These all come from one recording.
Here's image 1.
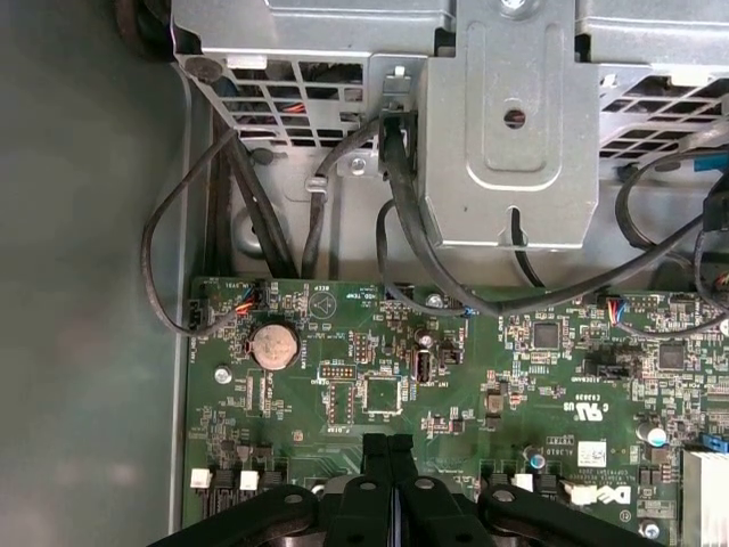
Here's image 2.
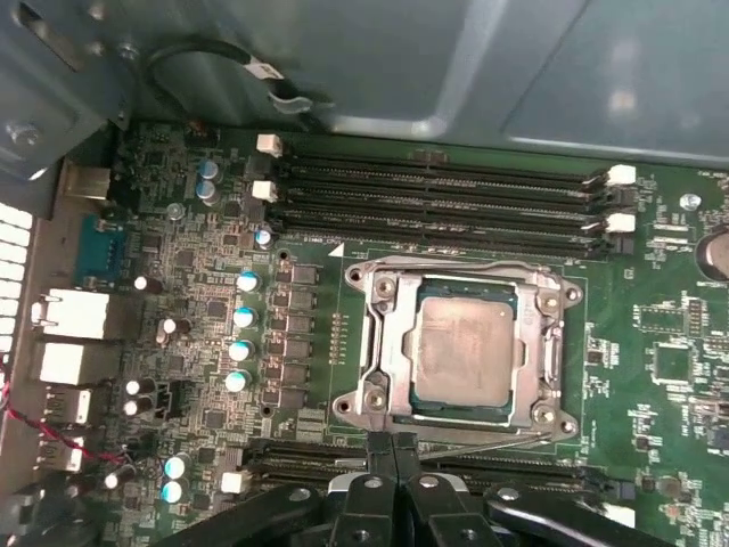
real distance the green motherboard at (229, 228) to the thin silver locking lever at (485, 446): 14 centimetres
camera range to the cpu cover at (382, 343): 19 centimetres
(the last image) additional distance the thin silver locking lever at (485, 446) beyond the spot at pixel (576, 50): 5 centimetres
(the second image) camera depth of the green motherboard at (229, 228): 20 centimetres
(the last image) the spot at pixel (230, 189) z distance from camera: 20 centimetres
